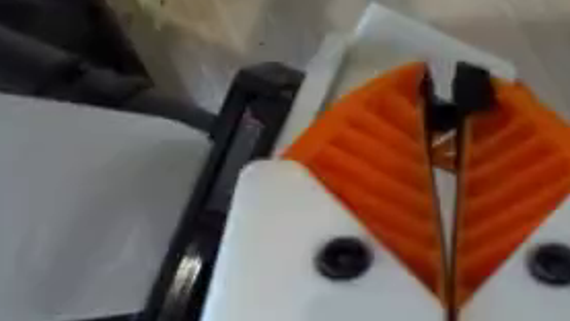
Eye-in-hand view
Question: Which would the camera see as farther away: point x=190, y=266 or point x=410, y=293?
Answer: point x=190, y=266

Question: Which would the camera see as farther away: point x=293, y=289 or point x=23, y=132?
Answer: point x=23, y=132

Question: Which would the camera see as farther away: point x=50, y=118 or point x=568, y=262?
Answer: point x=50, y=118

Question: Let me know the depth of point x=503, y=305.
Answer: 12.7 centimetres

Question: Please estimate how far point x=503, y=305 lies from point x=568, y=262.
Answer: 1.6 centimetres

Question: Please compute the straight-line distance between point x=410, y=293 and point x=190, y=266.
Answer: 11.8 centimetres

